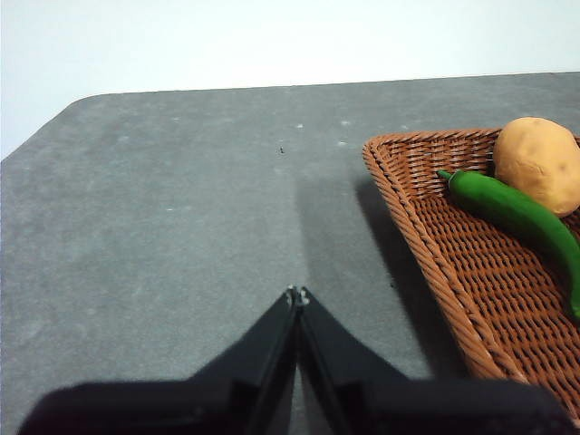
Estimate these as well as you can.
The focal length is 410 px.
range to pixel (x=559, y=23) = 727mm
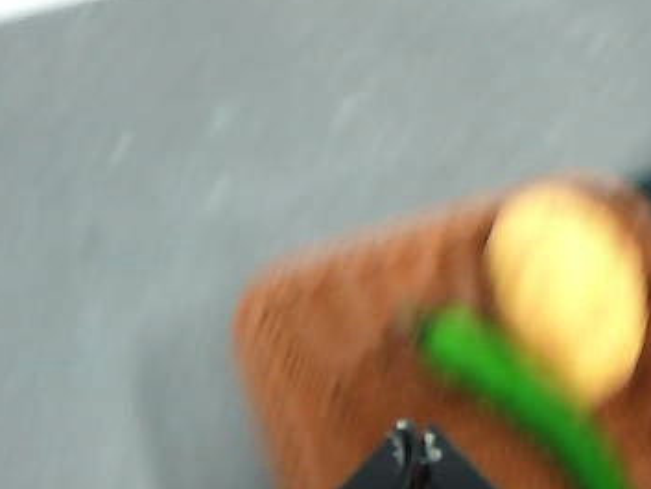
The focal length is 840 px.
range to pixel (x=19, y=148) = 582mm
